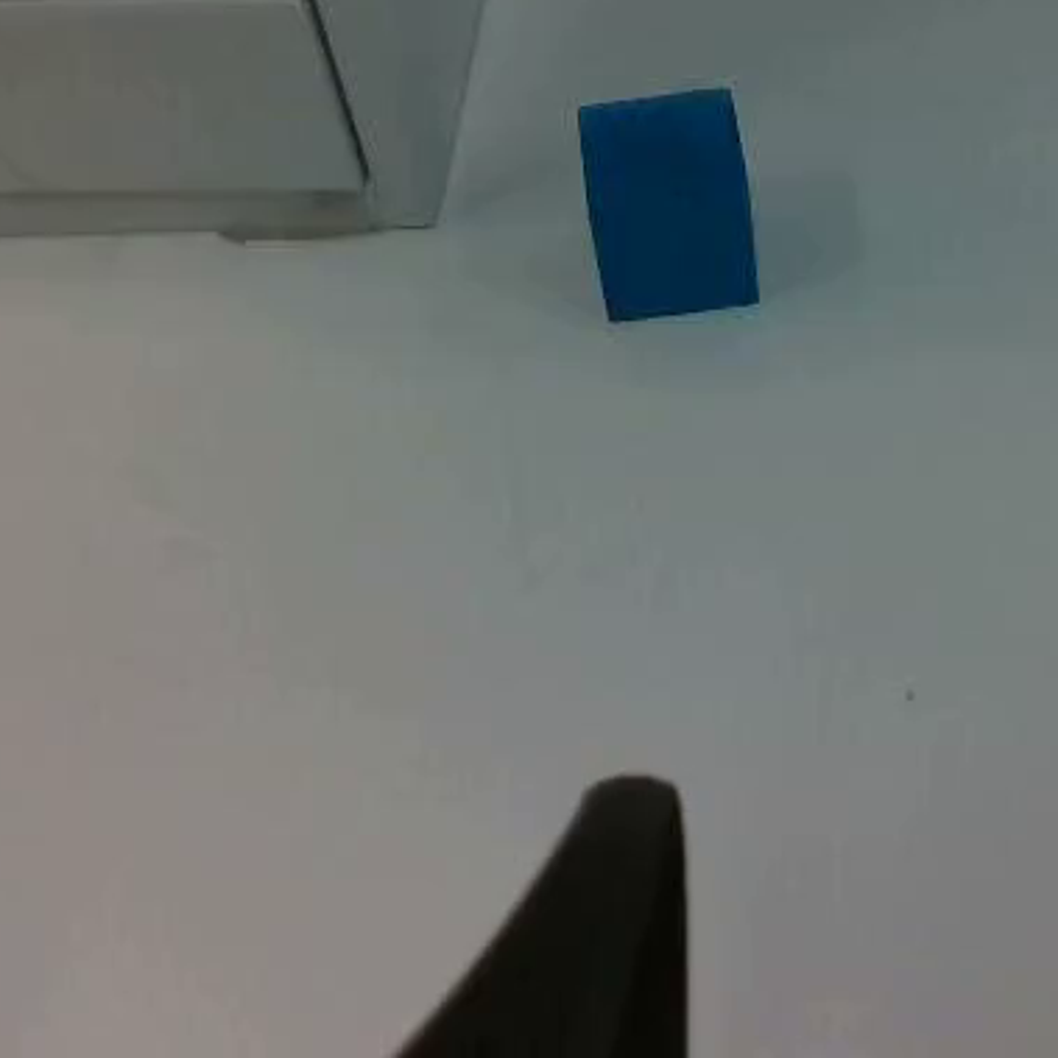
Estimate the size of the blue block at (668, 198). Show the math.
Actual span: about 6.6 cm
Edges: (655, 100), (683, 310)
Span in the image = sqrt((683 - 655)^2 + (310 - 100)^2) = 212 px
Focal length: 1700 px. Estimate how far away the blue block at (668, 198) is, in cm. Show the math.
Distance = focal length * actual span / span in the image = 1700 * 6.6 / 212 = 52.9 cm
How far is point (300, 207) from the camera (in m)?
0.57
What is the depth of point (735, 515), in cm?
49.1
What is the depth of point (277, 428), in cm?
52.2
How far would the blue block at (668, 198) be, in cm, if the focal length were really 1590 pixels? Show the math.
Distance = focal length * actual span / span in the image = 1590 * 6.6 / 212 = 49.5 cm
